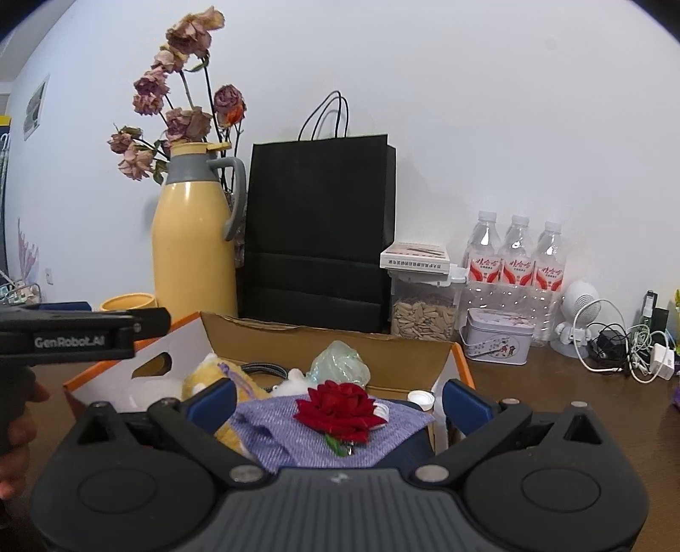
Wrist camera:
camera to the seed jar at (x=425, y=314) longer than camera to the white bottle cap at (x=421, y=399)? Reply YES or NO. YES
camera to the spot at (x=341, y=282) longer than camera to the box at (x=323, y=336)? Reply YES or NO. YES
camera to the red rose at (x=340, y=408) longer than camera to the purple cloth at (x=272, y=429)? Reply YES or NO. YES
camera to the spot at (x=553, y=139) longer than camera to the spot at (x=250, y=108)? Reply YES or NO. NO
camera to the spot at (x=211, y=90) longer than camera to the tin at (x=497, y=340)? Reply YES or NO. YES
camera to the spot at (x=166, y=250) longer than camera to the spot at (x=80, y=271)? Reply YES or NO. NO
Guess how far the spot at (x=255, y=253) is from the lens. Give it in millimetres. 547 millimetres
